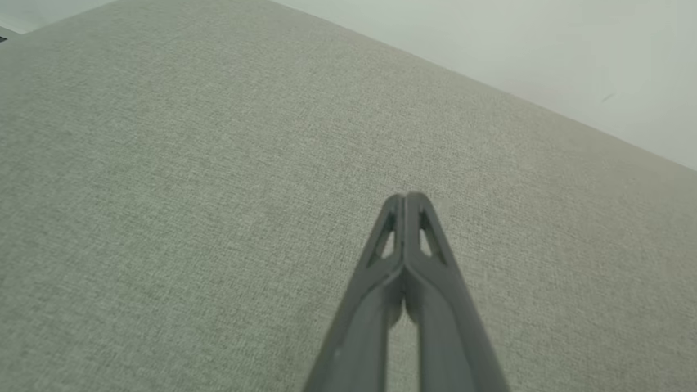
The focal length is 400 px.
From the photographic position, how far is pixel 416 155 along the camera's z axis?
27.9 cm

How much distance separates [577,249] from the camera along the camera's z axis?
0.803 feet

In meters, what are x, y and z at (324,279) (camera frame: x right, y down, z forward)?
(-0.011, 0.041, 0.197)

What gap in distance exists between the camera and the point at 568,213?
269 mm

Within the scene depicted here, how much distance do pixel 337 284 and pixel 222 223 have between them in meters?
0.07

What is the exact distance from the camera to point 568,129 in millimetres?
388

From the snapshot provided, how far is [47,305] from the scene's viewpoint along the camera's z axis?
0.16m

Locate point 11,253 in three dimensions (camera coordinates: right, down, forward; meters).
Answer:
(-0.138, 0.024, 0.175)

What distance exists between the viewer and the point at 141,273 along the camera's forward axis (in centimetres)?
17.9

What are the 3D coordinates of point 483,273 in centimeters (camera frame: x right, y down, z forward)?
(7.6, 4.4, 21.7)

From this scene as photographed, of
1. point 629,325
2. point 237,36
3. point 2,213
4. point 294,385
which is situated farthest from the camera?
point 237,36

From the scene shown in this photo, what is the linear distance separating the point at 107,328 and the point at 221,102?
162mm

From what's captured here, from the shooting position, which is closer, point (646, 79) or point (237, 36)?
point (237, 36)

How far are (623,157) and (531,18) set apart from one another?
0.28m

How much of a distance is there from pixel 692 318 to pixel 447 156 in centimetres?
19.3

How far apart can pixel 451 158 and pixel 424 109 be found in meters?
0.07

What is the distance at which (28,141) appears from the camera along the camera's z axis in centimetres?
22.1

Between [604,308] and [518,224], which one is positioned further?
[518,224]

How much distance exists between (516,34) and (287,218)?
50.8 cm

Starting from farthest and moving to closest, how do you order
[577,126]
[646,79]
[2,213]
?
[646,79], [577,126], [2,213]

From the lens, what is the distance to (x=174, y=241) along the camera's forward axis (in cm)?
19.4

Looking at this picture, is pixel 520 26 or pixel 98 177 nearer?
pixel 98 177

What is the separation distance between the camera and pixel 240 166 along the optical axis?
9.32 inches
